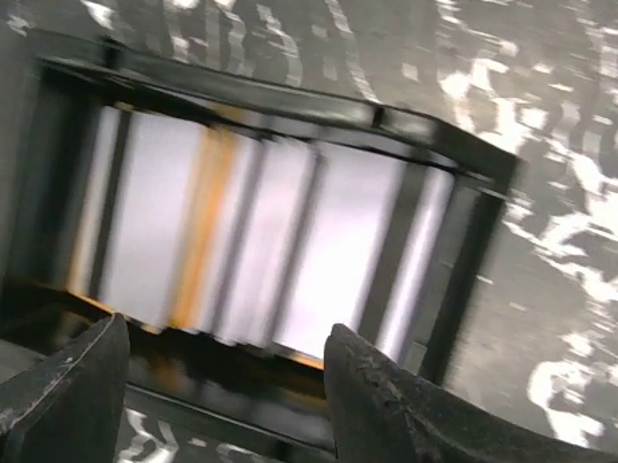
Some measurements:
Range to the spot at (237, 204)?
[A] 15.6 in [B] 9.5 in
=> B
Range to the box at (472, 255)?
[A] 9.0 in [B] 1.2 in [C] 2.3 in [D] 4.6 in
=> A
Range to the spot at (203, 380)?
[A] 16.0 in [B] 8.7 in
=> B
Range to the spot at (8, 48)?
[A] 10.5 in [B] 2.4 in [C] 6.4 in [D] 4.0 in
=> A
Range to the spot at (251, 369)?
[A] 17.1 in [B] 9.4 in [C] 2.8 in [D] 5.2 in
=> B
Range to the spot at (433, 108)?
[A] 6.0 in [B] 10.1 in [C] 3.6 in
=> B
